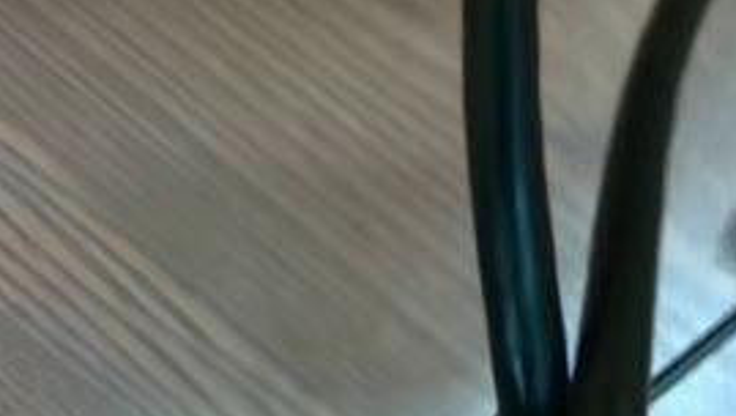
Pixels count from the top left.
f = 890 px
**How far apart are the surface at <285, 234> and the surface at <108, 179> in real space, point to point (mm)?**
61

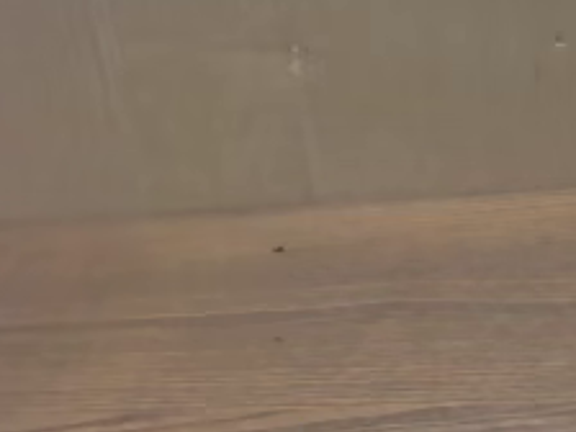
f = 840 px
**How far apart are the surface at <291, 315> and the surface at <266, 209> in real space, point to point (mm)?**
173

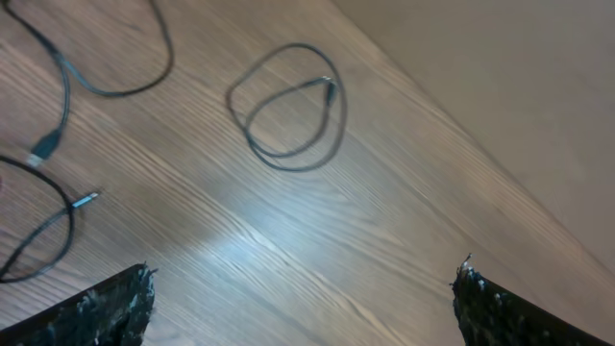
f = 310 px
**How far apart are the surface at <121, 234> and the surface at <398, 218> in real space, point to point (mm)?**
407

